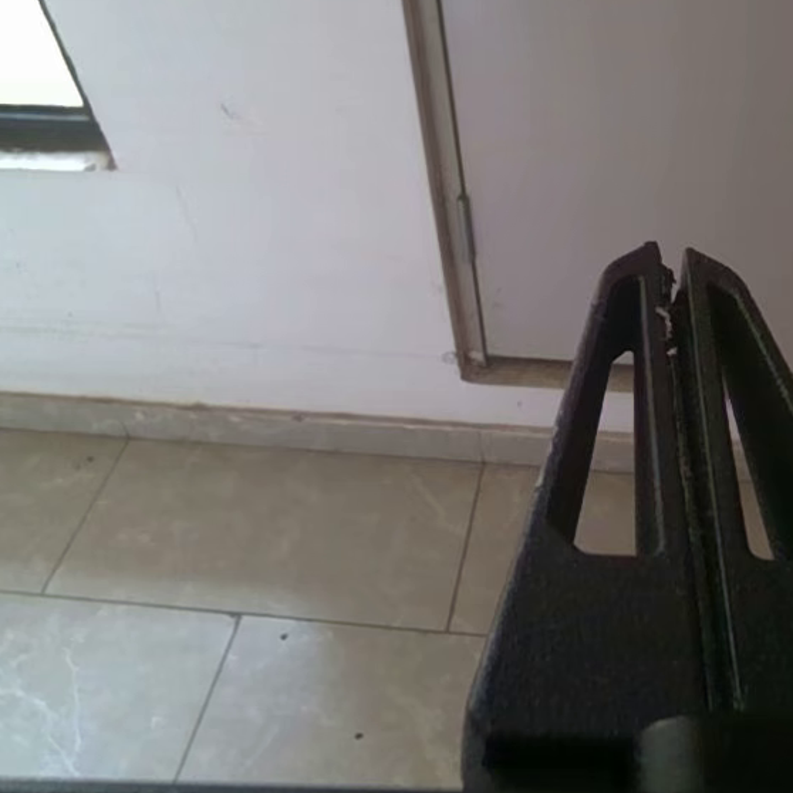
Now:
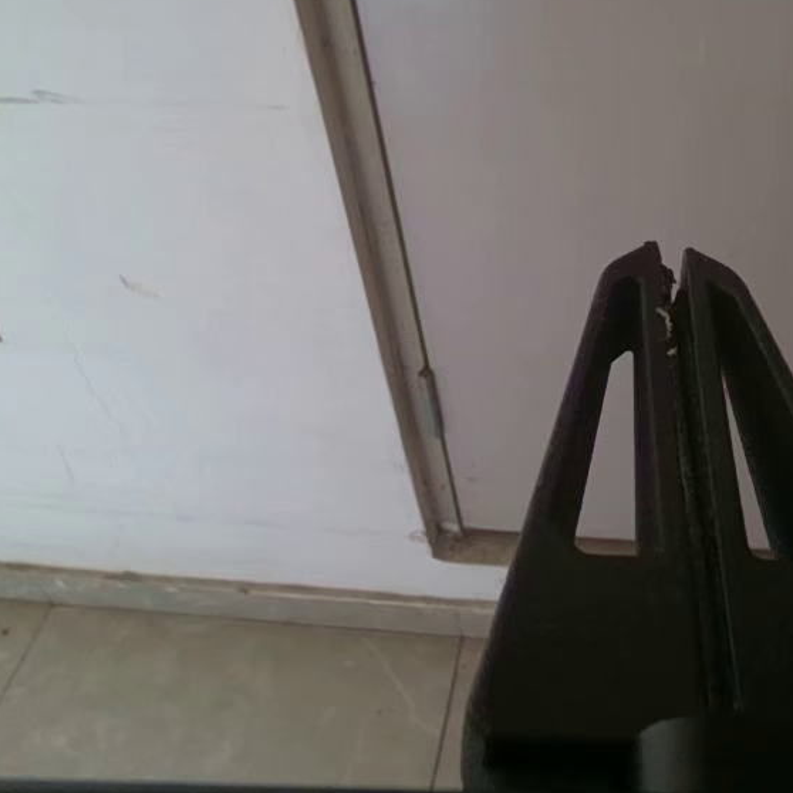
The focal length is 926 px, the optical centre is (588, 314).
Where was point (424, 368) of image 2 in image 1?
[461, 194]
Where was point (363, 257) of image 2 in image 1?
[418, 85]
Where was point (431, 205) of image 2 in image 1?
[473, 41]
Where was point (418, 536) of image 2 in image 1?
[450, 357]
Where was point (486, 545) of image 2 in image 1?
[507, 370]
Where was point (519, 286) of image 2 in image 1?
[541, 115]
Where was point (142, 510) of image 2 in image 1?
[217, 338]
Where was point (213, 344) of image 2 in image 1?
[292, 169]
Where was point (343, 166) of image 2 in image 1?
[407, 4]
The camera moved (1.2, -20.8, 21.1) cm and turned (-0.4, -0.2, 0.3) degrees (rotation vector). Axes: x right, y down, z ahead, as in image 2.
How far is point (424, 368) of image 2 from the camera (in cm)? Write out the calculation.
In image 1: (461, 194)
Lens distortion: small
Without the rotation = (461, 194) rotated by (0.4, 0.2, -0.3) degrees = (464, 188)
Shift in y = 188 - 368 = -180 px
Pixels from centre = 188 - 314 = -126 px
Depth = (focal length × move down - pixels from centre × move ahead) / shift = (926 × (-20.8) - (-126) × 21.1) / (-180) = (-19260.8 - (-2658.6)) / (-180) = -16602.2 / (-180) = 92.2 cm
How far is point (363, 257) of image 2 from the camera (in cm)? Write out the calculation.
In image 1: (418, 85)
Lens distortion: small
Without the rotation = (418, 85) rotated by (0.4, 0.2, -0.3) degrees = (420, 79)
Shift in y = 79 - 257 = -178 px
Pixels from centre = 79 - 314 = -235 px
Depth = (focal length × move down - pixels from centre × move ahead) / shift = (926 × (-20.8) - (-235) × 21.1) / (-178) = (-19260.8 - (-4958.5)) / (-178) = -14302.3 / (-178) = 80.3 cm
